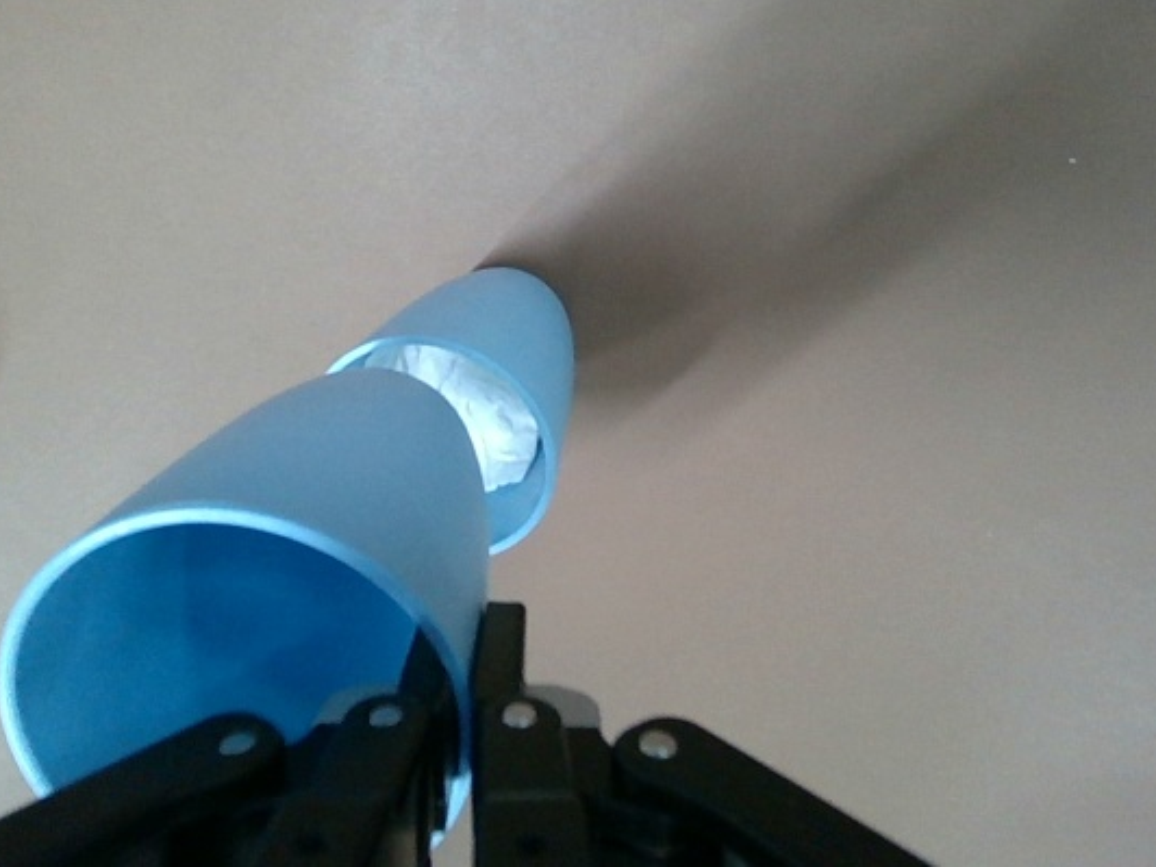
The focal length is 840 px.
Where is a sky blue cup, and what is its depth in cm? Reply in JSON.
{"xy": [270, 579], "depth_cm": 19.7}
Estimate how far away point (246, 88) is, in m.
0.330
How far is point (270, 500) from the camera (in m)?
0.127
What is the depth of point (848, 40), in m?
0.280
